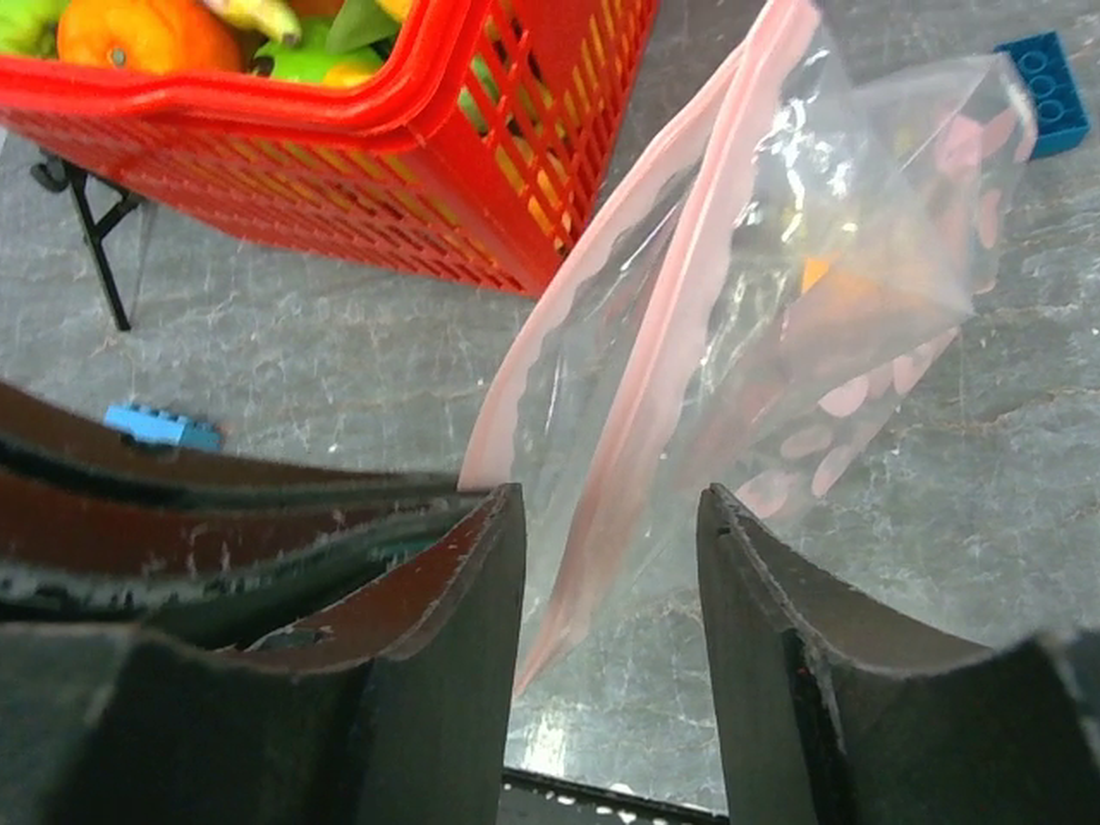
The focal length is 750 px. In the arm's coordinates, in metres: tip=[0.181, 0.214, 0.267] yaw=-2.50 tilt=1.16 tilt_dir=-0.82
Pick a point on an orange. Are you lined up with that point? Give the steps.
Orange: at (143, 35)
Where the gripper would land if lowered vertically: (729, 569)
Gap right in the image ≈ -0.220 m
Gap up in the image ≈ 0.212 m
Image right, in the arm's axes = (cos(yaw), sin(yaw)) = (cos(-2.50), sin(-2.50)) = (-0.801, -0.598)
Image up, in the arm's axes = (-sin(yaw), cos(yaw)) = (0.598, -0.801)
Move = gap right × image right + gap up × image up = -0.220 × (-0.801, -0.598) + 0.212 × (0.598, -0.801) = (0.303, -0.038) m
Goal = tip + move = (0.181, 0.214) + (0.303, -0.038) = (0.484, 0.176) m
Length of the move = √(0.303² + (-0.038)²) = 0.305 m
Lined up (within 0.02 m)? 0.305 ≥ 0.02, so no
